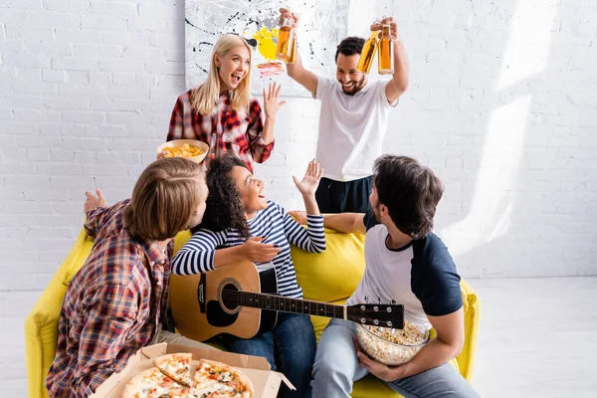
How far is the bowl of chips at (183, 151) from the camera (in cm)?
225.8
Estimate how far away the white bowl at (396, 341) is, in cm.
168.7
